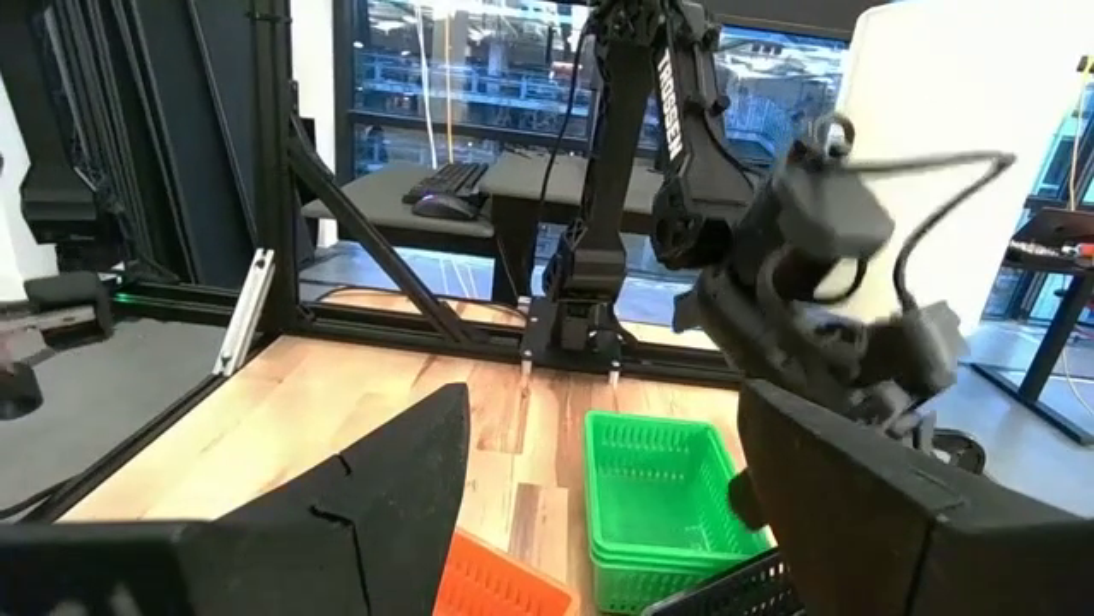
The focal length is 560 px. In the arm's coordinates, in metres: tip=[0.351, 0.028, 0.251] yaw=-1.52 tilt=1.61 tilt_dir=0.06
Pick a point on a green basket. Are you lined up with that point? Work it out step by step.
Green basket: at (646, 498)
Spot straight below the gripper: below the picture
Error right in the picture ≈ 0.094 m
Error up in the picture ≈ 0.292 m
Picture right, in the arm's axes = (cos(yaw), sin(yaw)) = (cos(-1.52), sin(-1.52)) = (0.051, -0.999)
Picture up, in the arm's axes = (-sin(yaw), cos(yaw)) = (0.999, 0.051)
Move = error right × picture right + error up × picture up = 0.094 × (0.051, -0.999) + 0.292 × (0.999, 0.051) = (0.297, -0.079) m
Goal = tip + move = (0.351, 0.028) + (0.297, -0.079) = (0.648, -0.051) m
Length of the move = √(0.297² + (-0.079)²) = 0.307 m
Lined up (within 0.02 m)? 0.307 ≥ 0.02, so no
